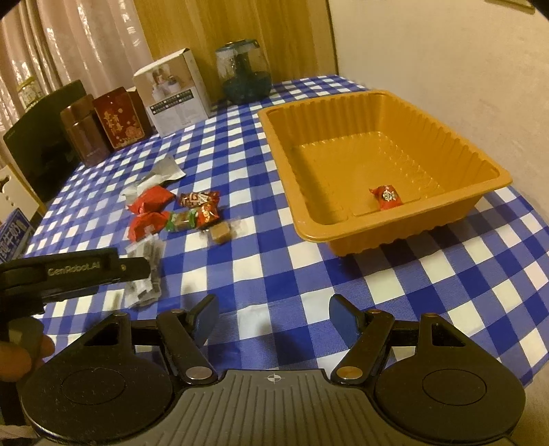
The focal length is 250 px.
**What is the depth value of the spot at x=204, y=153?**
430 millimeters

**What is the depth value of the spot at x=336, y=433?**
38 millimeters

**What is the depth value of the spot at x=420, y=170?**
281 millimeters

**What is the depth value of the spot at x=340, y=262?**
219 millimeters

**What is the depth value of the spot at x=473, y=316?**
152 millimeters

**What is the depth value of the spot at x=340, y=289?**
202 millimeters

